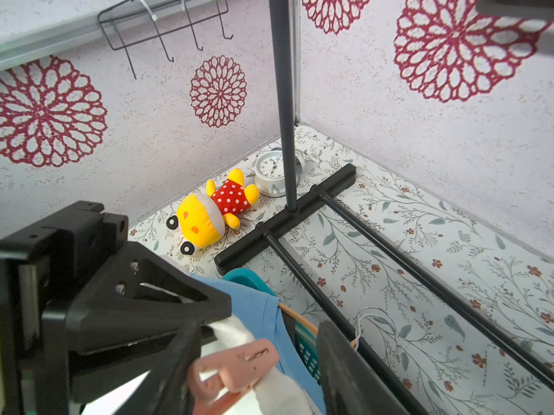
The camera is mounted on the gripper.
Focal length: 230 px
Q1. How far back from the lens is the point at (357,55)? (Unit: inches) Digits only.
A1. 21.5

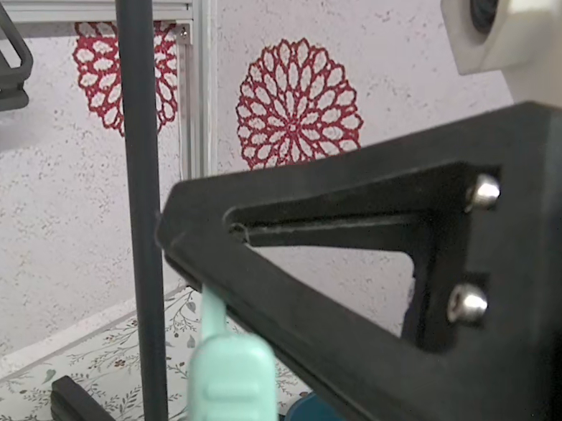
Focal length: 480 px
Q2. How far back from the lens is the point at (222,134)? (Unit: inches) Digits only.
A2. 30.2

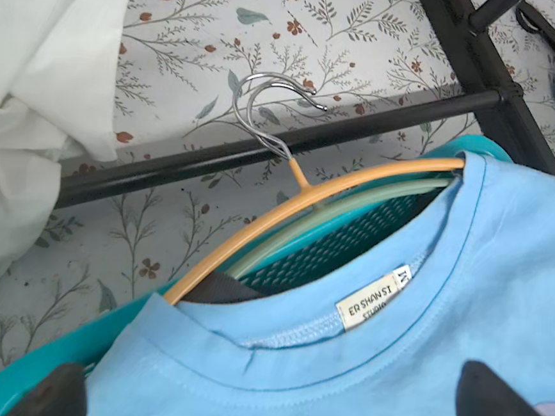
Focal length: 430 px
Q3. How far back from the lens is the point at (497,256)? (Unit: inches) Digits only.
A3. 10.4

